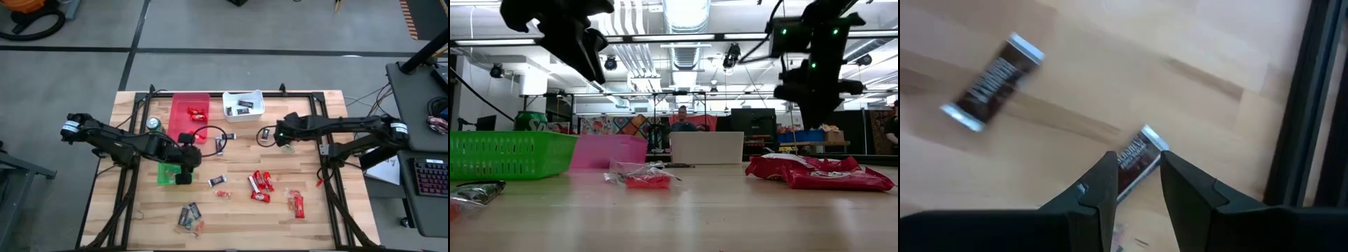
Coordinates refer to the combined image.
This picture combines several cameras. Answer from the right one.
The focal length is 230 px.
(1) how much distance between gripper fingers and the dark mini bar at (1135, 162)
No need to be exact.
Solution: approx 0.08 metres
